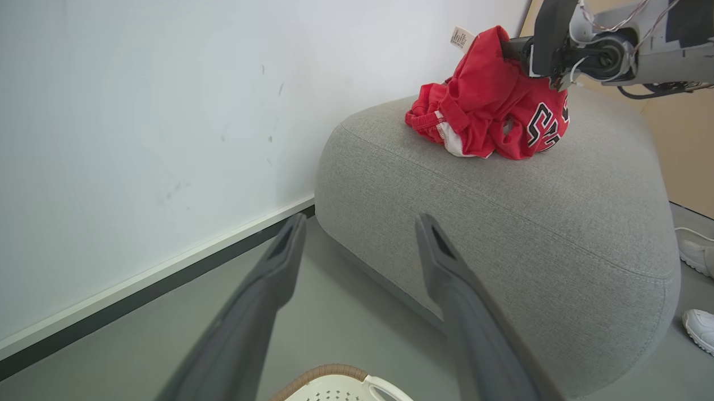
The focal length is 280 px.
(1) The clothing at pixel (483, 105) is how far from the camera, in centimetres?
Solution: 34.4 centimetres
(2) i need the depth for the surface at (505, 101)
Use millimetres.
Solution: 338 millimetres
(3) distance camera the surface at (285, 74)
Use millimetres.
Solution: 510 millimetres
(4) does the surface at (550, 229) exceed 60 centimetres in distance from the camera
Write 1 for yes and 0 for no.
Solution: 0
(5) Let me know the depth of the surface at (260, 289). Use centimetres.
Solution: 7.7 centimetres
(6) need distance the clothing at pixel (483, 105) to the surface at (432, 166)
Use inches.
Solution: 3.9 inches
